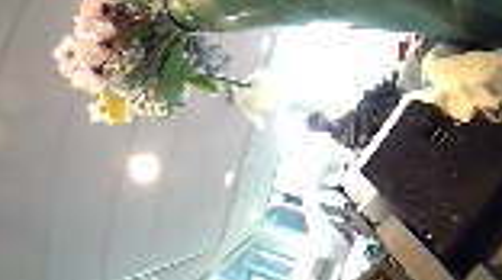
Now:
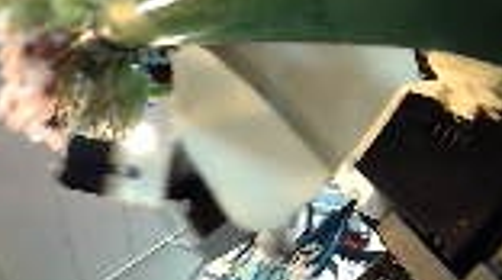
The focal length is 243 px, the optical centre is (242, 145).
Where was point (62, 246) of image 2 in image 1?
[40, 246]
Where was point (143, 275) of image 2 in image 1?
out of view
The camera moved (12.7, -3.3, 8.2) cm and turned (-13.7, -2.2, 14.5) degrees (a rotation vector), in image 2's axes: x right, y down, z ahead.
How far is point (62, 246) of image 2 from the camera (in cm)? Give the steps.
Same point in image 1: (40, 246)
Lens distortion: too large to triangulate
Depth by eye ~ 136.5 cm
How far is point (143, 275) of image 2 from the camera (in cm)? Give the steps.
Same point in image 1: out of view, so can't triangulate
Depth by eye ~ 206.4 cm
